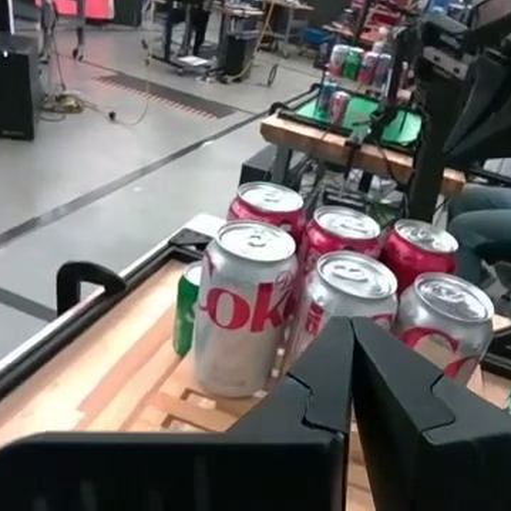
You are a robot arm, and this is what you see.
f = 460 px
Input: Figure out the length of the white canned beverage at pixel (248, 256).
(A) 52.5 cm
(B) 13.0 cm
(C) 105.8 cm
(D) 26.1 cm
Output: (B)
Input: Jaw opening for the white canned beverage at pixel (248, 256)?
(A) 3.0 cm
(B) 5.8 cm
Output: (B)
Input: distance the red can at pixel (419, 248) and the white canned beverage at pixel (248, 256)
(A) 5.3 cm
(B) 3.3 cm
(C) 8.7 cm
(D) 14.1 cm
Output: (D)
